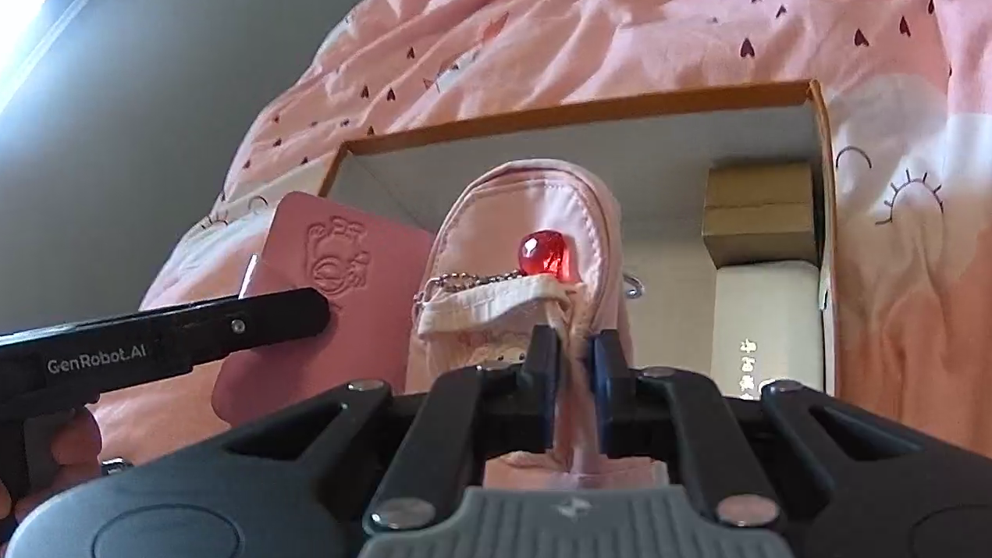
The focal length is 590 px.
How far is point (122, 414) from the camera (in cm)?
31.0
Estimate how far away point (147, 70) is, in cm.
109.8
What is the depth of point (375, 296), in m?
0.219
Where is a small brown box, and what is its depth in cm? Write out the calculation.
Position in the image: (759, 208)
Edge pixels: (754, 166), (761, 261)
Span in the image = √((761 - 754)² + (261 - 166)²) = 95 px
Physical span ≈ 5.1 cm
Distance = focal length × physical span / span in the image = 590 × 5.1 / 95 = 31.7 cm
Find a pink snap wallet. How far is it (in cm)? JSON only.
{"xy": [364, 261], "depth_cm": 22.2}
